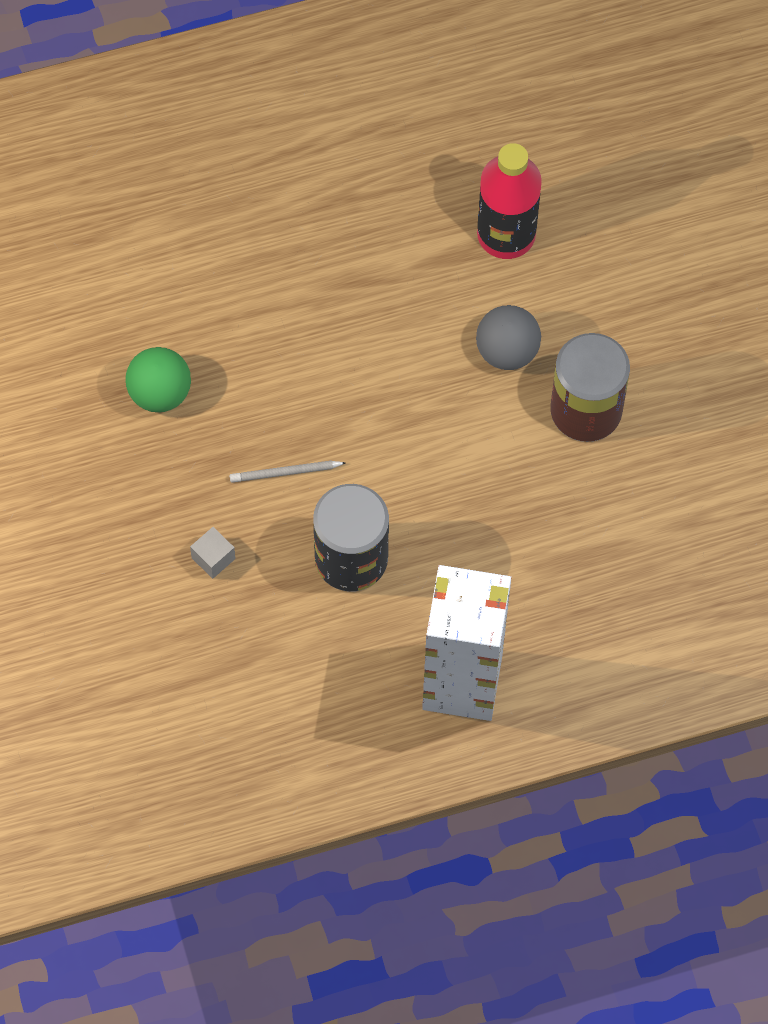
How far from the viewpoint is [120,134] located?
138.72 inches

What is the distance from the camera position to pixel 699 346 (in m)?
3.43

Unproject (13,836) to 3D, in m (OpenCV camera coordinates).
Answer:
(-0.360, 0.315, 3.224)

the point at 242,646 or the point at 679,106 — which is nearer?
the point at 242,646

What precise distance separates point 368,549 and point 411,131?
1.755 feet

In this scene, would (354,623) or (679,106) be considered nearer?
(354,623)

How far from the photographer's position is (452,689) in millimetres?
3207

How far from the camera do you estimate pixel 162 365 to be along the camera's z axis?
3347mm

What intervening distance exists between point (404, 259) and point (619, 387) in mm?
308

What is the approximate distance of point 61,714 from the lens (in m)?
3.27

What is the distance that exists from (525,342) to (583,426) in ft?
0.34

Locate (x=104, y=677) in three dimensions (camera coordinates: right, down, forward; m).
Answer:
(-0.277, 0.164, 3.288)

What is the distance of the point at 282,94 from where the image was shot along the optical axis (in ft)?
11.63

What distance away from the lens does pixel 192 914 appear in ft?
12.91

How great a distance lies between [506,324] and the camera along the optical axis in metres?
3.37

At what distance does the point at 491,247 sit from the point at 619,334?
0.16 metres
